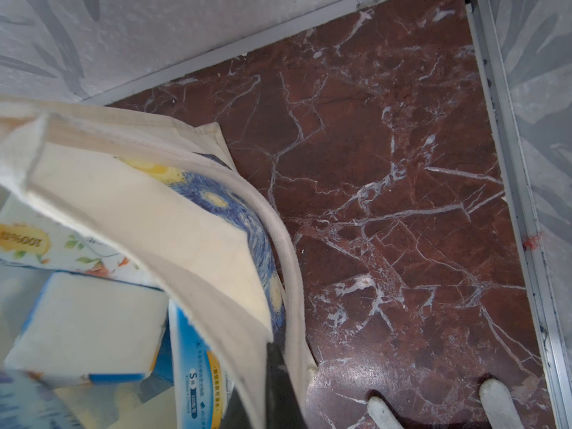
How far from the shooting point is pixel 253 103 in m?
0.348

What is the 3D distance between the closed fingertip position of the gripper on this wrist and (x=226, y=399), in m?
0.076

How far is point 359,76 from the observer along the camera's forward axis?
33.3 cm

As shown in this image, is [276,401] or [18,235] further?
[18,235]

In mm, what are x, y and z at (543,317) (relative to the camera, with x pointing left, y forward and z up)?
(-338, 357, -127)

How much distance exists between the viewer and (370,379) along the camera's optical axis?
335 mm

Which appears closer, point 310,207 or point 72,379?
point 72,379

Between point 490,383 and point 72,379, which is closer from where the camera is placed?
point 72,379

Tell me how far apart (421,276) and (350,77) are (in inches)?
10.25

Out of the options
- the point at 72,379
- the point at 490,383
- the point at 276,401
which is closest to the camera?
the point at 276,401

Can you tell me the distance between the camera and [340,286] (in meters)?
0.338

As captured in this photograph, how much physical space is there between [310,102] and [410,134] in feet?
0.441

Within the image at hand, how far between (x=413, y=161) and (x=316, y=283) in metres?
0.194

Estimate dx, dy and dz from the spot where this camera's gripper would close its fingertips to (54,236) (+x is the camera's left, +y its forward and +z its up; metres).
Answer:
(0.154, 0.059, 0.036)

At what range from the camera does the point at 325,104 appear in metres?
0.337

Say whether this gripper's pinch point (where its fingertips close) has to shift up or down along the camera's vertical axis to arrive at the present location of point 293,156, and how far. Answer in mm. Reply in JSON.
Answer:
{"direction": "up", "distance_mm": 127}

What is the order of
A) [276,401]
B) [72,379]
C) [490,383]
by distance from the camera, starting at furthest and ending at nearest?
[490,383] > [72,379] > [276,401]

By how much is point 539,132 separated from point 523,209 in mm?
91

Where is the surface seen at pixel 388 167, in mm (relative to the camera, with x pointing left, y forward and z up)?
(-131, 330, 57)

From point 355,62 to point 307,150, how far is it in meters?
0.123

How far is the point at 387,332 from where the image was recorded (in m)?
0.333

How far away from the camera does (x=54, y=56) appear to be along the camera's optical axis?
306 millimetres

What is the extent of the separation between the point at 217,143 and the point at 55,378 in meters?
0.288

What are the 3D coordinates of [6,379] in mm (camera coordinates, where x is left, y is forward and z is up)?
(170, 128, -94)

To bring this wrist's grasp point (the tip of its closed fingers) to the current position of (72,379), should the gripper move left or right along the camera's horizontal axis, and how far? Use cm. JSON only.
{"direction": "left", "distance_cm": 13.0}

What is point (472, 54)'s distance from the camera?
31.9 centimetres

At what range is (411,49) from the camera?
0.326 metres
